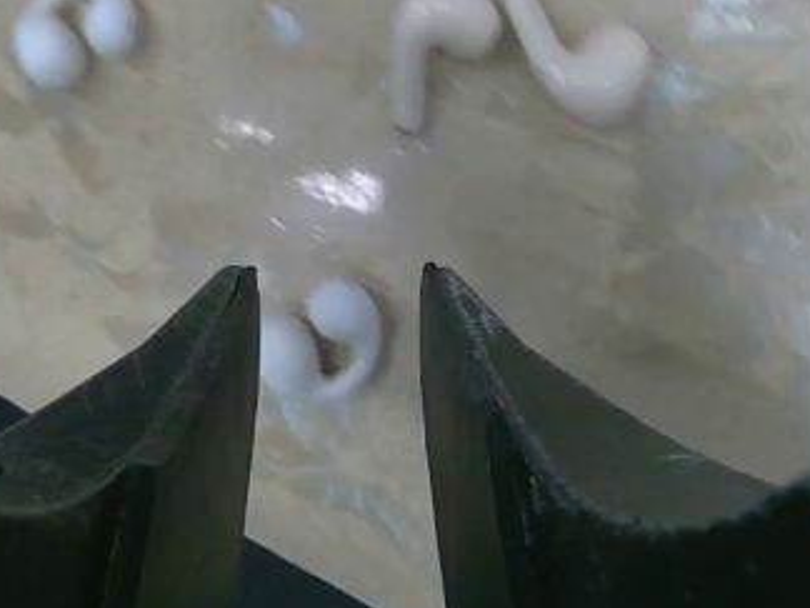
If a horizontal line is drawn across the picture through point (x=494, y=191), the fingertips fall below it.
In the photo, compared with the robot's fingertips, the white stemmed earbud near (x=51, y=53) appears higher.
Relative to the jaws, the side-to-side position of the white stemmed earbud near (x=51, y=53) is 6.1 centimeters to the left.
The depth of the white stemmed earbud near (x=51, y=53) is 20.9 centimeters.
